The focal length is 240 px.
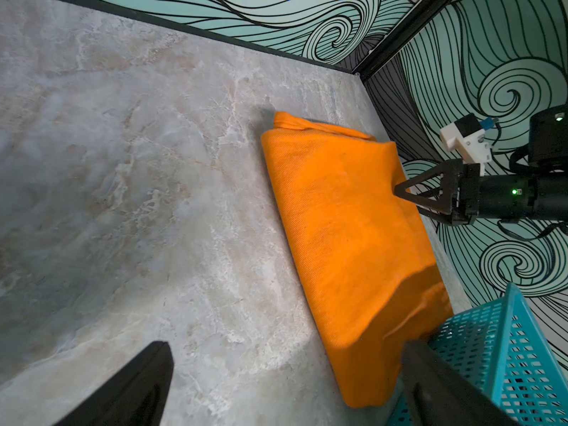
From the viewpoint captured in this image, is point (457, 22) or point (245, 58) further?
point (457, 22)

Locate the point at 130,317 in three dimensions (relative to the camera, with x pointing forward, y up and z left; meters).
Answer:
(0.155, -0.064, 0.099)

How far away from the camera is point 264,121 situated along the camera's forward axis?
299mm

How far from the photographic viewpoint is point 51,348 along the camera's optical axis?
132 mm

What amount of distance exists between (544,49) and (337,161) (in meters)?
0.407

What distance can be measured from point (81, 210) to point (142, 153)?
0.060 metres

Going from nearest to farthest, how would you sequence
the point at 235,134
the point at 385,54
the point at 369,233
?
the point at 235,134 → the point at 369,233 → the point at 385,54

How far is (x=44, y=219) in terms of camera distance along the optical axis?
5.85 inches

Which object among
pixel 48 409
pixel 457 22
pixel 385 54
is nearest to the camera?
pixel 48 409

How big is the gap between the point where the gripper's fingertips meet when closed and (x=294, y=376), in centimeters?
13.8

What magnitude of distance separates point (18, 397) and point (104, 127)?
0.533ft

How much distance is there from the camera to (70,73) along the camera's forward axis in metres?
0.186

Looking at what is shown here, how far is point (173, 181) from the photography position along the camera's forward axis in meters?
0.203

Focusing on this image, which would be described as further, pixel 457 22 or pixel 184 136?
pixel 457 22

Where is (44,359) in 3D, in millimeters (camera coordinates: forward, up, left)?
(129, -74, 129)

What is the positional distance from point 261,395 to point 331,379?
0.256 ft

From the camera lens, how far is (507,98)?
1.401 ft

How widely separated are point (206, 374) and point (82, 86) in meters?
0.225

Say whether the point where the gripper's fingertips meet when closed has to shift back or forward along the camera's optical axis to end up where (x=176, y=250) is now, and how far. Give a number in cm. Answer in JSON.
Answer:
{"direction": "forward", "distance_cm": 9.1}

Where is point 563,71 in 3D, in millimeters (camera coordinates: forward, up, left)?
(375, 210, -444)

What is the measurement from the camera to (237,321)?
0.194 meters

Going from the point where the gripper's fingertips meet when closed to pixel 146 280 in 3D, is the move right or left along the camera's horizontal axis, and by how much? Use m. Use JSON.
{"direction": "left", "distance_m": 0.097}

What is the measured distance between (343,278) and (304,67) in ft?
1.109

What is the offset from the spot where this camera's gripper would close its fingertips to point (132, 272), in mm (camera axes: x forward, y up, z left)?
(70, 13, 105)

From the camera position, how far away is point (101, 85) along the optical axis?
19.7 centimetres

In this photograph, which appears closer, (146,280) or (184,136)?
(146,280)

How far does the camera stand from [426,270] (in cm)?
35.7
